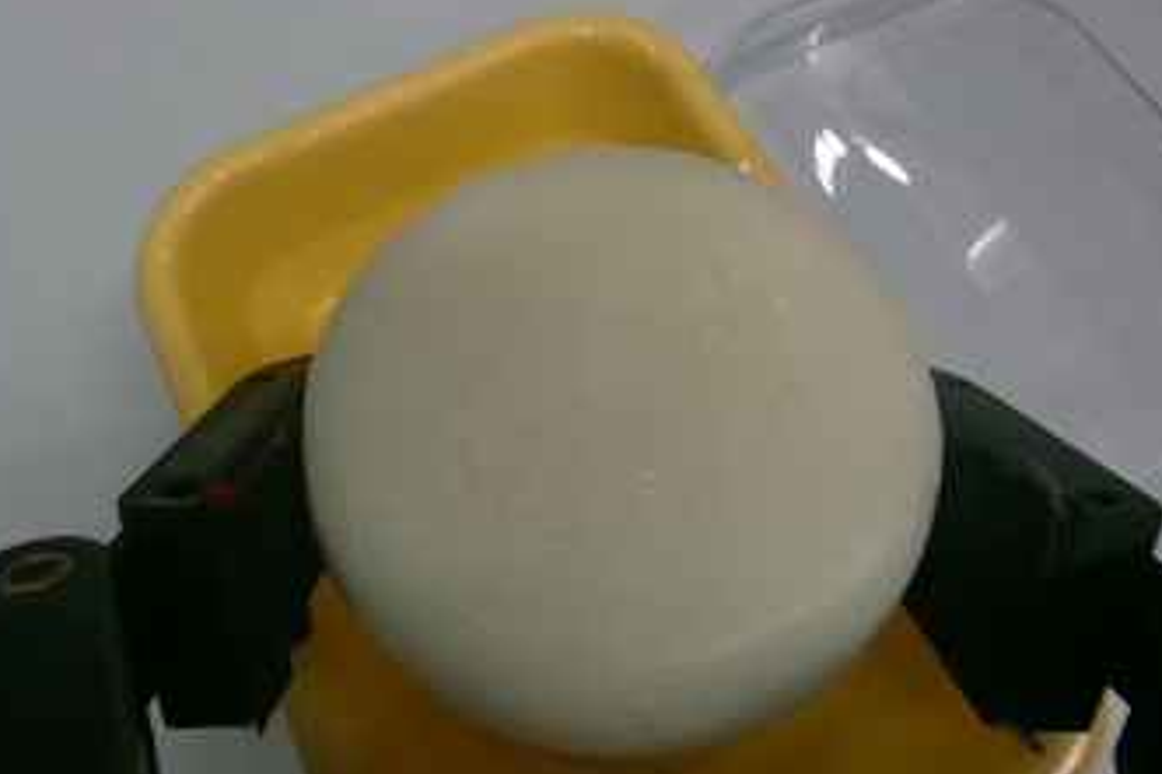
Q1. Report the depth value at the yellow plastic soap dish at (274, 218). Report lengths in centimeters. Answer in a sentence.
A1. The depth of the yellow plastic soap dish at (274, 218) is 12 centimeters.

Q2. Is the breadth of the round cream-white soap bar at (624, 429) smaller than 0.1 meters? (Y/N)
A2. Y

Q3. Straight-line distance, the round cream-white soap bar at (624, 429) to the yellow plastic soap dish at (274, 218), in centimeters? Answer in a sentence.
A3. A string stretched from the round cream-white soap bar at (624, 429) to the yellow plastic soap dish at (274, 218) would measure 8 centimeters.

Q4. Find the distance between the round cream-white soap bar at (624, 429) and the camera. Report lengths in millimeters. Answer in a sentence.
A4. The round cream-white soap bar at (624, 429) sits 68 millimeters from the camera.

